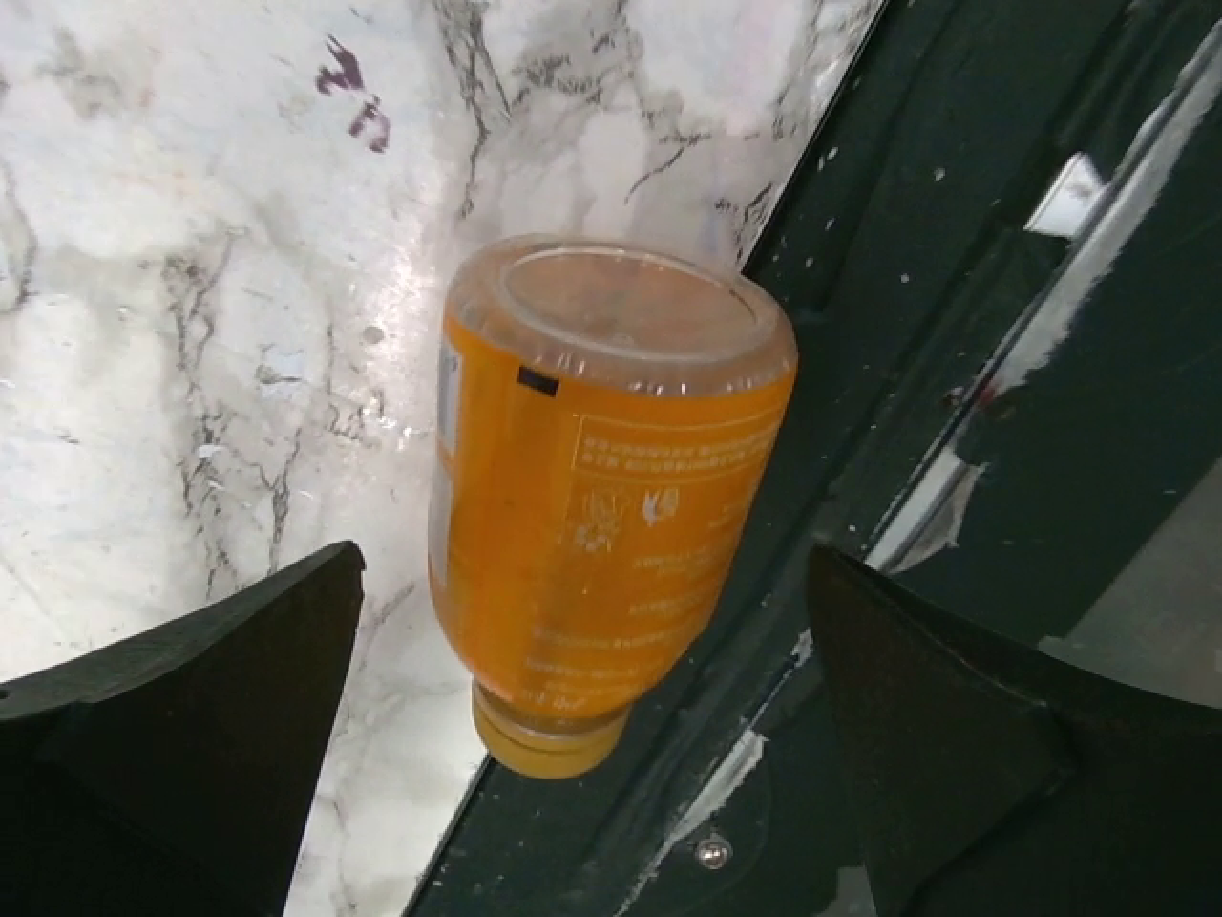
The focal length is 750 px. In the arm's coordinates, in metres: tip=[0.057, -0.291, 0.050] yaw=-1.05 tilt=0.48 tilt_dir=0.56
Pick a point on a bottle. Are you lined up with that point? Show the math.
Bottle: pixel (617, 381)
Spot straight below the gripper: (583, 562)
Error right in the image ≈ 0.008 m
Error up in the image ≈ 0.045 m
Image right, in the arm's axes = (cos(yaw), sin(yaw)) = (cos(-1.05), sin(-1.05)) = (0.498, -0.867)
Image up, in the arm's axes = (-sin(yaw), cos(yaw)) = (0.867, 0.498)
Move = error right × image right + error up × image up = 0.008 × (0.498, -0.867) + 0.045 × (0.867, 0.498) = (0.043, 0.015) m
Goal = tip + move = (0.057, -0.291) + (0.043, 0.015) = (0.100, -0.276) m
Length of the move = √(0.043² + 0.015²) = 0.046 m
Lined up (within 0.02 m)? 0.046 ≥ 0.02, so no
